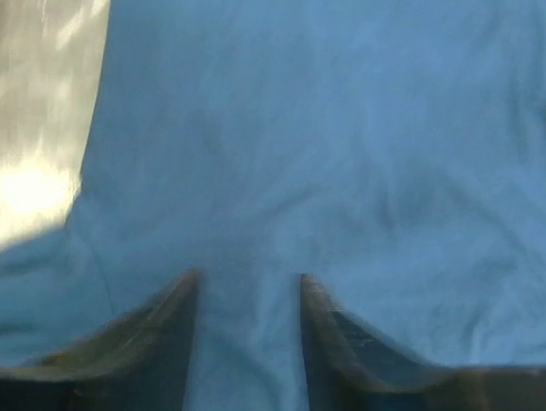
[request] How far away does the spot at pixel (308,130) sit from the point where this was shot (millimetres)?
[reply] 308 millimetres
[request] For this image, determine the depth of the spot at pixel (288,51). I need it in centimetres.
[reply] 31 centimetres
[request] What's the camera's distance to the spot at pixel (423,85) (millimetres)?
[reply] 356 millimetres
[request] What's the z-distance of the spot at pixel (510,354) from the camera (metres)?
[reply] 0.38 metres
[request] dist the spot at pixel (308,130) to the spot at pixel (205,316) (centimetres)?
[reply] 14 centimetres
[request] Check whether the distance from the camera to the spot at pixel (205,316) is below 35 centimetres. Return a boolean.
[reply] true
